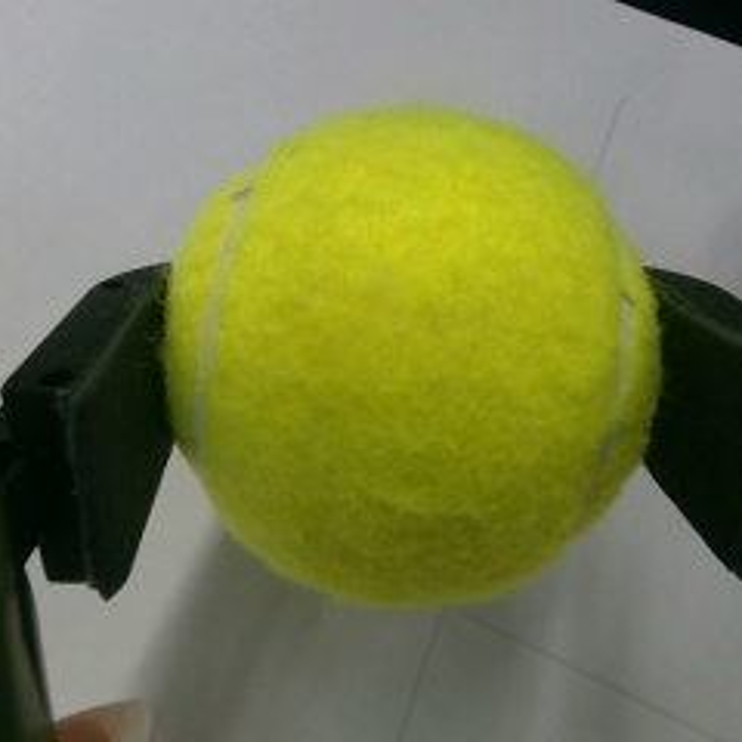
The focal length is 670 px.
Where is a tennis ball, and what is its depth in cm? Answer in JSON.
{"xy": [412, 363], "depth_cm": 5.8}
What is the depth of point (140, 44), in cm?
21.4
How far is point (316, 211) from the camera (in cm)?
6.2
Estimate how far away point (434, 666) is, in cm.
13.1
